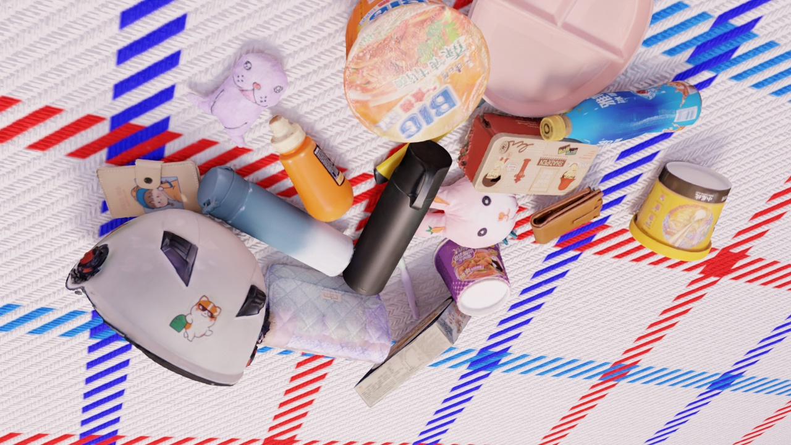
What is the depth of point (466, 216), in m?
0.780
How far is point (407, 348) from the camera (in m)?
0.878
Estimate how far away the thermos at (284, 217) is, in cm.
74.8
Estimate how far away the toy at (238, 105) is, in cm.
63.8
